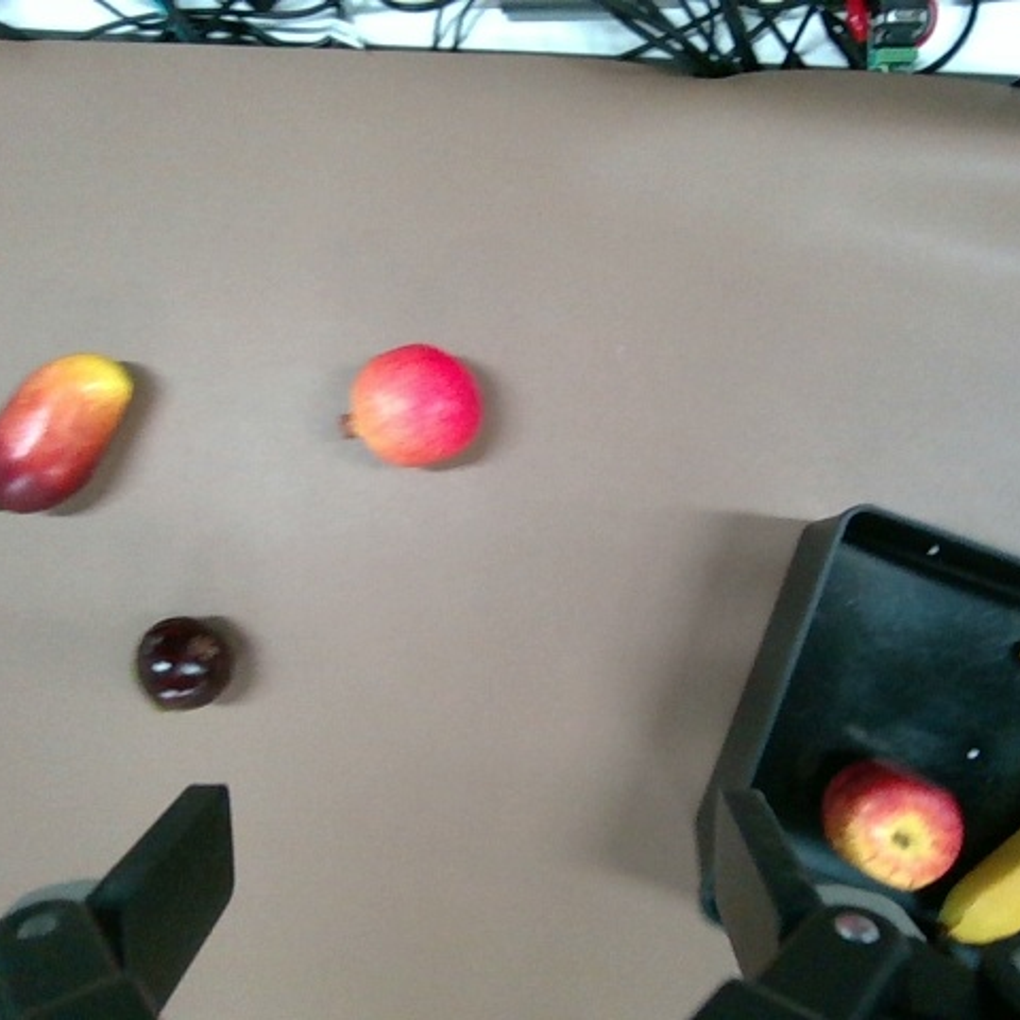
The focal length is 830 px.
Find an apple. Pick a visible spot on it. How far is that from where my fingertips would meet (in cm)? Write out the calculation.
Where the fingertips would meet: at (473, 830), depth ≈ 16.4 cm
Apple: at (893, 823), depth ≈ 46.6 cm
Forward = object depth - fingertip depth = 46.6 - 16.4 = 30.2 cm
Right of the fingertips ≈ 22.0 cm
Down from the fingertips ≈ 11.1 cm
Total distance = √(forward² + right² + down²) = √(30.2² + 22.0² + 11.1²) = 39.0 cm
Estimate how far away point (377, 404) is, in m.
0.48
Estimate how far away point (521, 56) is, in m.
0.54
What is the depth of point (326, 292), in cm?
55.4
